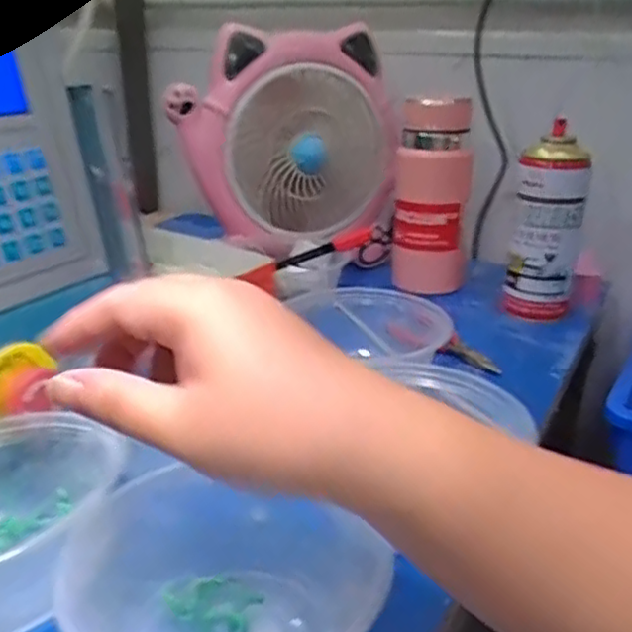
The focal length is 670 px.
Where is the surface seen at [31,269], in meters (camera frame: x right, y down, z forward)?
(-0.173, -0.028, 0.405)

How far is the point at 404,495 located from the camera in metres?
0.212

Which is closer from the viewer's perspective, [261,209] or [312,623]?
[312,623]

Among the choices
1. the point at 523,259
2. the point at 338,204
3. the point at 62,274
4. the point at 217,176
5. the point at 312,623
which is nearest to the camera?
the point at 312,623

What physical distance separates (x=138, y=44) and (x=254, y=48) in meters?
0.350

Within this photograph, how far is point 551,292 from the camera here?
0.655 metres

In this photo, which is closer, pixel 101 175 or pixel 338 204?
pixel 101 175

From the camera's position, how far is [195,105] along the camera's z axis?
684 mm

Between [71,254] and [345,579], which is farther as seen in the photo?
[71,254]

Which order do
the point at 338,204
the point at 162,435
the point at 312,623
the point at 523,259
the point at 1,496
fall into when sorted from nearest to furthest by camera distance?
the point at 162,435 < the point at 312,623 < the point at 1,496 < the point at 523,259 < the point at 338,204

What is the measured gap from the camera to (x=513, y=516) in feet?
0.723

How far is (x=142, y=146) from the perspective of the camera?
101.0 centimetres

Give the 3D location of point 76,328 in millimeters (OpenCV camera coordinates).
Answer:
(-87, 4, 242)

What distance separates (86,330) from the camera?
24.1cm

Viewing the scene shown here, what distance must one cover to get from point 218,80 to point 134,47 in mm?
355

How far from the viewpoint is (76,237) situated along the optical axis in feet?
1.395

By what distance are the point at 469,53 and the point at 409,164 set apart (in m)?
0.185

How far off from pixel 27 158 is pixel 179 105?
0.306 meters

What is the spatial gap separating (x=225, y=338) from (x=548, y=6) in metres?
0.744

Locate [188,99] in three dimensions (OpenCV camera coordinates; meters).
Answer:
(-0.128, -0.218, 0.673)

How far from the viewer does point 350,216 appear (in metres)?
0.761

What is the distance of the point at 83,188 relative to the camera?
433 millimetres

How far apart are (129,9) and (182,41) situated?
0.084 meters
